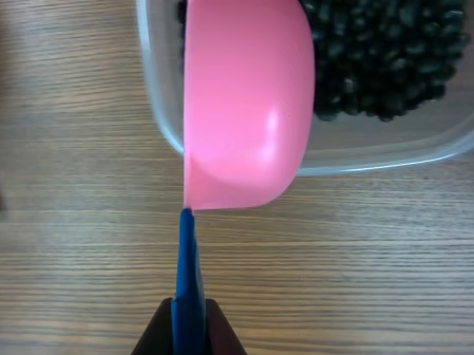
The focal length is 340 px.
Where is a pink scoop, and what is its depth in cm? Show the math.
Pixel: (249, 49)
Edges: (185, 105), (311, 105)
Apparent size = 311 - 185 = 126 px
Actual size ≈ 3.9 cm
Distance from the camera = focal length * actual size / apparent size = 340 * 3.9 / 126 = 10.5 cm
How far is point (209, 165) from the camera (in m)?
0.106
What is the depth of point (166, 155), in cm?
25.2
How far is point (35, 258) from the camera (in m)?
0.320
